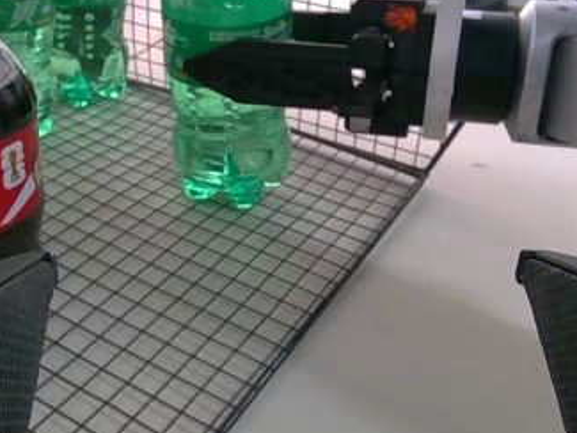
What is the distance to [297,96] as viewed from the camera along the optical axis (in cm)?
30.3

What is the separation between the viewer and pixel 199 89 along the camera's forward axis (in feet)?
1.06

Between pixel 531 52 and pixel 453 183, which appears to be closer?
pixel 531 52

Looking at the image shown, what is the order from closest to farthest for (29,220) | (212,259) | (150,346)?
(29,220) < (150,346) < (212,259)

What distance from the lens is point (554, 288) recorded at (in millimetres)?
96

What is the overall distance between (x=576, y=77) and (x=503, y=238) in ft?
0.36

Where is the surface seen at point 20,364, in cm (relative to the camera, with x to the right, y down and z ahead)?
(-3.4, 1.9, 8.5)

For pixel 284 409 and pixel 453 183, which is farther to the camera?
pixel 453 183

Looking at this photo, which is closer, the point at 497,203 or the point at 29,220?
the point at 29,220

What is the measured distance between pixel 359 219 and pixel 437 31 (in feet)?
0.38

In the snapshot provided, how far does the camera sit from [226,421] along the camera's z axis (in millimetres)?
246

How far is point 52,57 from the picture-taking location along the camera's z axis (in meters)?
0.41

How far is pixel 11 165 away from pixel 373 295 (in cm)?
17.0

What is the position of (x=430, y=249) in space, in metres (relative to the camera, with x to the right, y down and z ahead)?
(0.069, 0.016, 0.355)

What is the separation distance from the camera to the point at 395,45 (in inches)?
11.34

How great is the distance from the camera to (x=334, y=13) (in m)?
0.34

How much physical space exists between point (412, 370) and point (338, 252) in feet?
0.25

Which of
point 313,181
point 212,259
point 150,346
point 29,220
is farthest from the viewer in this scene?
point 313,181

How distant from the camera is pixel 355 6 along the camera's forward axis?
12.32 inches

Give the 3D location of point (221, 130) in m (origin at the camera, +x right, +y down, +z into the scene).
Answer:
(-0.034, -0.042, 0.339)

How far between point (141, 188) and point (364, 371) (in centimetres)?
15.9

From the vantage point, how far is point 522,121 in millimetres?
297

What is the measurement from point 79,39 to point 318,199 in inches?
6.89
